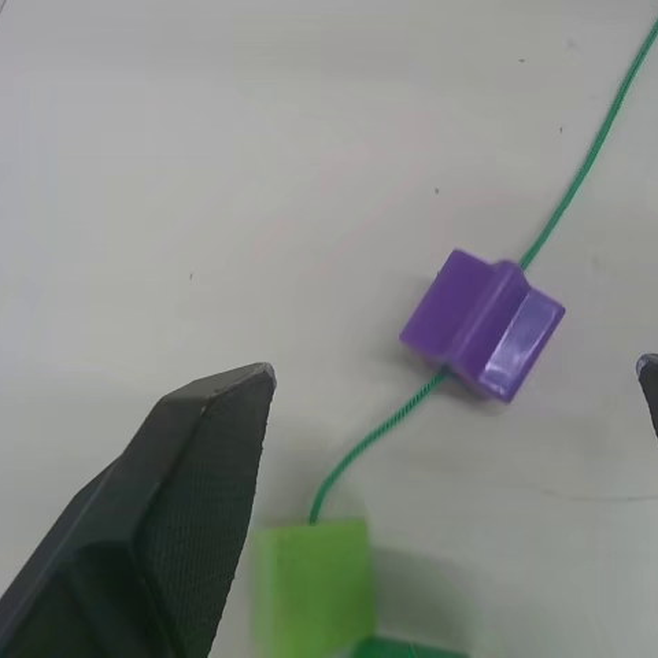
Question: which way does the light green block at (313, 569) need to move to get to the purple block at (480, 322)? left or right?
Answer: right

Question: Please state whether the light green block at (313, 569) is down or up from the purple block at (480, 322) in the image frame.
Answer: down

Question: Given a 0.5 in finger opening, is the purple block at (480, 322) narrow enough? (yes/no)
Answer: no

